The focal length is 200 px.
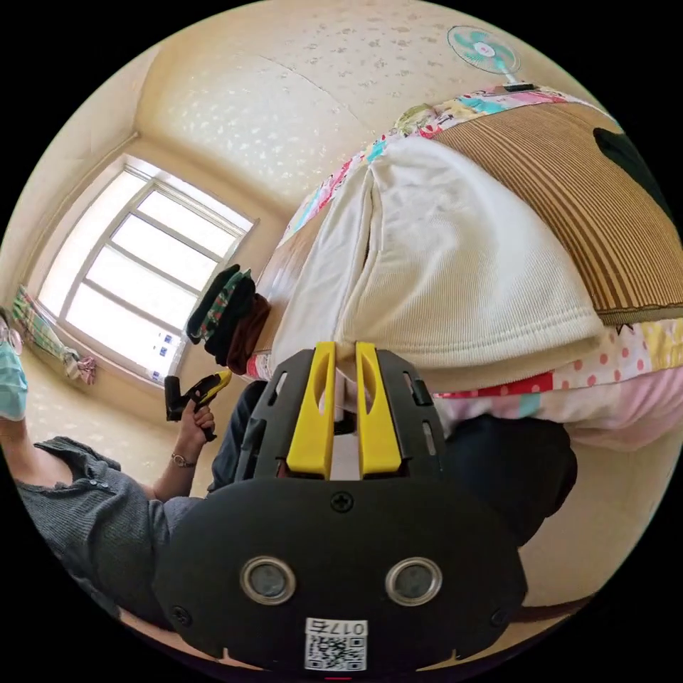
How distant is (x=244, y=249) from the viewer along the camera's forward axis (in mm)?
1774

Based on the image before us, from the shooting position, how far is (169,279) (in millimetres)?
1465

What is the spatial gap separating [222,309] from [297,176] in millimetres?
1694

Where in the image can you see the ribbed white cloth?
[455, 270]

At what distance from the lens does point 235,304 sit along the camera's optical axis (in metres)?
0.72

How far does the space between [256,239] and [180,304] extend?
1.04 meters

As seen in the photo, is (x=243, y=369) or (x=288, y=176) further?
(x=288, y=176)

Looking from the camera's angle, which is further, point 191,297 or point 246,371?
point 191,297

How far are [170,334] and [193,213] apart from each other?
55.22 inches

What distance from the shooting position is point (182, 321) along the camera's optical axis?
1569 millimetres

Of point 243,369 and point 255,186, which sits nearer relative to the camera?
point 243,369

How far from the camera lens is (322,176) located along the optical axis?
1.43 meters

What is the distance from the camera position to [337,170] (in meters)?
1.31

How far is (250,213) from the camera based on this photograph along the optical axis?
1776 mm

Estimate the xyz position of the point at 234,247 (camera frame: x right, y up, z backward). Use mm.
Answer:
(-1123, 1073, -1771)

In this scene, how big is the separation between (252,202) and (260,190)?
6.77 inches

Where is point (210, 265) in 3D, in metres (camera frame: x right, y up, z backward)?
(-1.383, 0.887, -1.754)

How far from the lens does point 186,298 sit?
1600 millimetres
